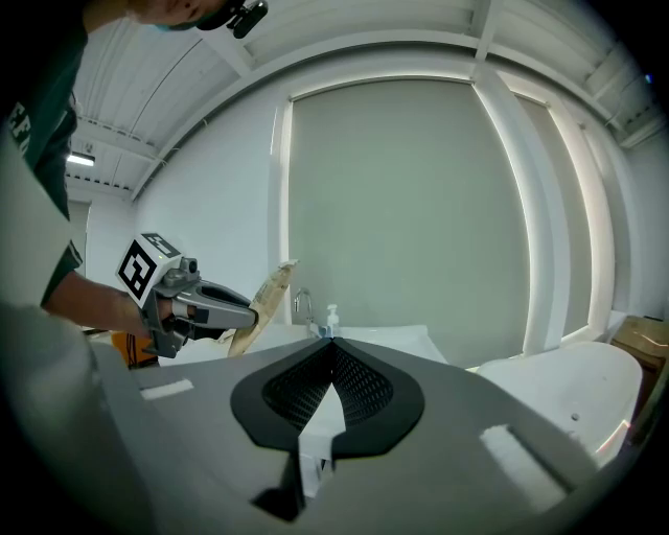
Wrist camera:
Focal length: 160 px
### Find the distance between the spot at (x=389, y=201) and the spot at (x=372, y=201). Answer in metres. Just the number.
0.09

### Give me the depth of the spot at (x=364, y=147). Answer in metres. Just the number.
0.83

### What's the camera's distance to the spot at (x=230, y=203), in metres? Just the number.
0.89

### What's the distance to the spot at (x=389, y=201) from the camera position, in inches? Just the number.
32

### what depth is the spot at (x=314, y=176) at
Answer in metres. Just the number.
0.91

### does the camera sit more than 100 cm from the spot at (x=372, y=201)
Nope.

